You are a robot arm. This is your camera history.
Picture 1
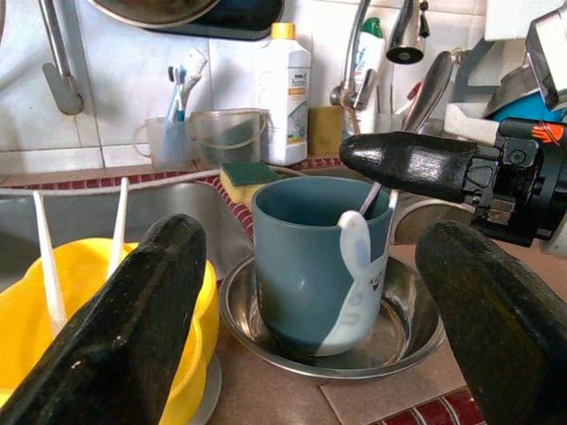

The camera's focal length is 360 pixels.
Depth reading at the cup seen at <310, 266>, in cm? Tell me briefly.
I'd estimate 19.6 centimetres.
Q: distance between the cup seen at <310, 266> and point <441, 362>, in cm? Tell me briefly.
Approximately 10.9 centimetres.
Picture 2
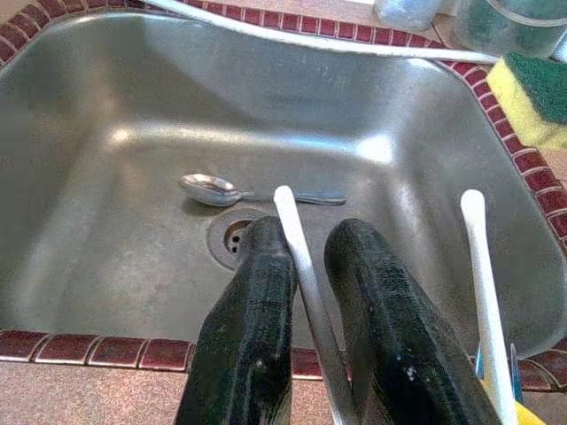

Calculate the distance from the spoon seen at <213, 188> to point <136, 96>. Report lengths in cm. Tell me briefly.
Approximately 13.1 centimetres.
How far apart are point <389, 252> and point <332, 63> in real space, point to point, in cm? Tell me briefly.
33.7 centimetres
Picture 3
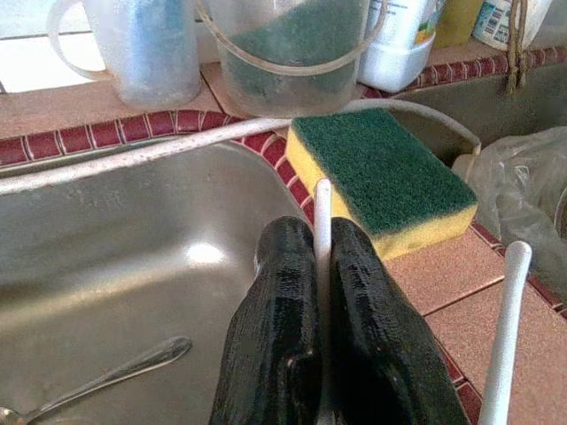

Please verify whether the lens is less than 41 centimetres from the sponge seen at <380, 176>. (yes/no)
Yes
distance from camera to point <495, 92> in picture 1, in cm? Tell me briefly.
I'd say 74.9 centimetres.
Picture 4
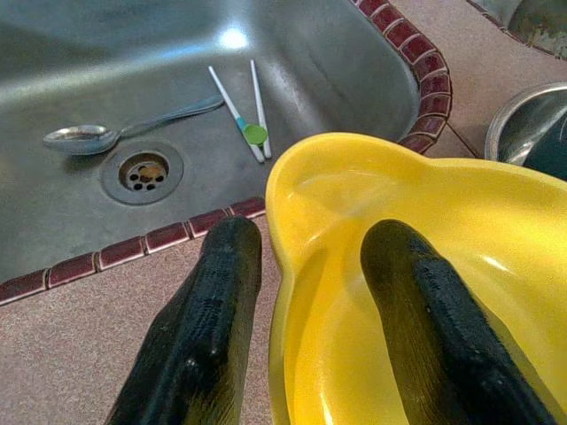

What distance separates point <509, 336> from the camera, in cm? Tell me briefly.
Close to 6.3 centimetres.
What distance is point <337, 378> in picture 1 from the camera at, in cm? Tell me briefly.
I'd say 17.7 centimetres.
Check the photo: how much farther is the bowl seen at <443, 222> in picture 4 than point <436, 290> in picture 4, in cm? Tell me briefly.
The bowl seen at <443, 222> in picture 4 sits 6.2 centimetres further back.
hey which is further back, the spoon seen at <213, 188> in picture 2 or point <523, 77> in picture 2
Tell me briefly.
That would be the spoon seen at <213, 188> in picture 2.
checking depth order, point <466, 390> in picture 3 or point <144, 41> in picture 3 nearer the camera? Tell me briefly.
Point <466, 390> in picture 3 is nearer the lens.
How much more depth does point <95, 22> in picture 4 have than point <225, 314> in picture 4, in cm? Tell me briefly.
Point <95, 22> in picture 4 sits 30.2 centimetres further back.
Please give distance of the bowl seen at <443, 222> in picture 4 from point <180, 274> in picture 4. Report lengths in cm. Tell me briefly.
About 10.6 centimetres.
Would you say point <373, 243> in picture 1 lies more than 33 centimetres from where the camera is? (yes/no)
No
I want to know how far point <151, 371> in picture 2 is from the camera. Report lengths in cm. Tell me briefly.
Maybe 14.0 centimetres.
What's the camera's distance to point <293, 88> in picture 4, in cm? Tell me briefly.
It's roughly 40.9 centimetres from the lens.
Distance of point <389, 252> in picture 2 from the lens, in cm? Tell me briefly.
Maybe 8.0 centimetres.
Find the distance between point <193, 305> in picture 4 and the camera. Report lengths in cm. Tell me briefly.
The camera is 6.5 centimetres from point <193, 305> in picture 4.
